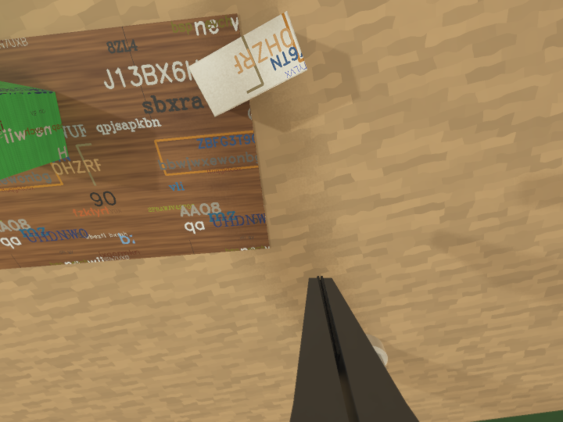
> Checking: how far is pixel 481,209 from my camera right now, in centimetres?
29.0 centimetres
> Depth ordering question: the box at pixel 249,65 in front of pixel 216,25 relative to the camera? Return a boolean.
True
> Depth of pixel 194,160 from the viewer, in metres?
0.259 metres
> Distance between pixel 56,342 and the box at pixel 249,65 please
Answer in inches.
20.5 inches
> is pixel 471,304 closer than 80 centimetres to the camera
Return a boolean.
True
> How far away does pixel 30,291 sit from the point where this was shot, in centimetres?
34.6 centimetres
